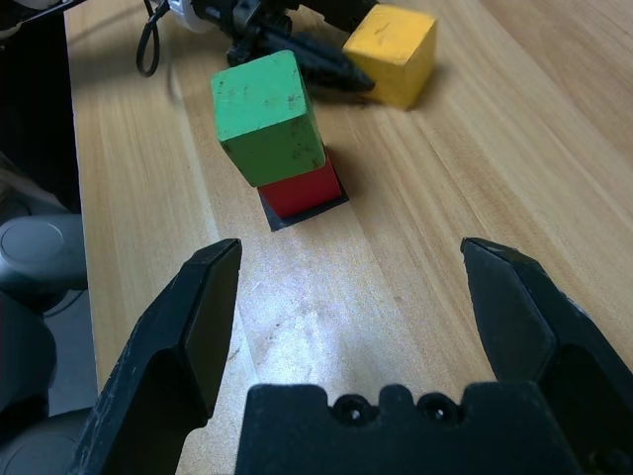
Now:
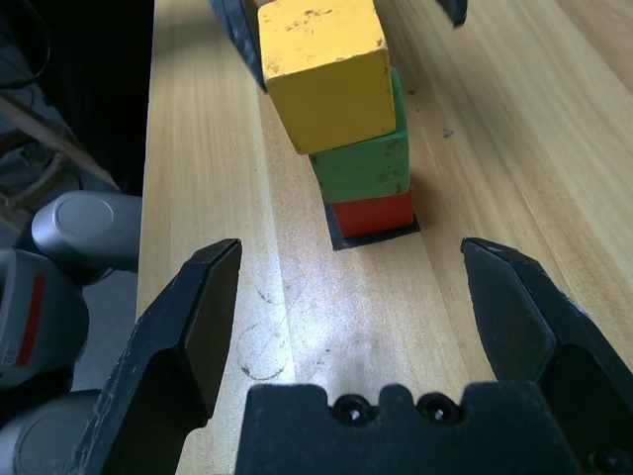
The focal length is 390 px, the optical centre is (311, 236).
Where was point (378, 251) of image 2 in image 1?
[313, 226]
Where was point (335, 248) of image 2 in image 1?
[273, 229]
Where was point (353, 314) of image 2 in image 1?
[297, 287]
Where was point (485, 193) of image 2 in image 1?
[403, 156]
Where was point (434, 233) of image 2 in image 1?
[362, 200]
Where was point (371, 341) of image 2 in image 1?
[316, 309]
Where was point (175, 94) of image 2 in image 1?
[99, 104]
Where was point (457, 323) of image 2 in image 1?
[391, 278]
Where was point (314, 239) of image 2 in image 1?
[252, 224]
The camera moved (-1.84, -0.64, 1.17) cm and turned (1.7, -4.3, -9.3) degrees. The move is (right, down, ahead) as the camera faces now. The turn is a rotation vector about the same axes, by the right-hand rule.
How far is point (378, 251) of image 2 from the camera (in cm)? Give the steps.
Same point in image 1: (313, 226)
Lens distortion: small
With the camera's turn undone = (313, 226) rotated by (-1.7, 4.3, 9.3) degrees = (343, 240)
Shift in x = 343 - 378 = -35 px
Pixels from centre = 343 - 311 = 32 px
Depth = (focal length * move right - pixels from centre * move ahead) / shift = (390 * (-1.84) - 32 * 1.17) / (-35) = (-717.6 - 37.44) / (-35) = -755.04 / (-35) = 21.6 cm
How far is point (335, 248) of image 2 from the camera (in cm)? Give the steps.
Same point in image 1: (273, 229)
Lens distortion: small
With the camera's turn undone = (273, 229) rotated by (-1.7, 4.3, 9.3) degrees = (303, 237)
Shift in x = 303 - 335 = -32 px
Pixels from centre = 303 - 311 = -8 px
Depth = (focal length * move right - pixels from centre * move ahead) / shift = (390 * (-1.84) - (-8) * 1.17) / (-32) = (-717.6 - (-9.36)) / (-32) = -708.24 / (-32) = 22.1 cm
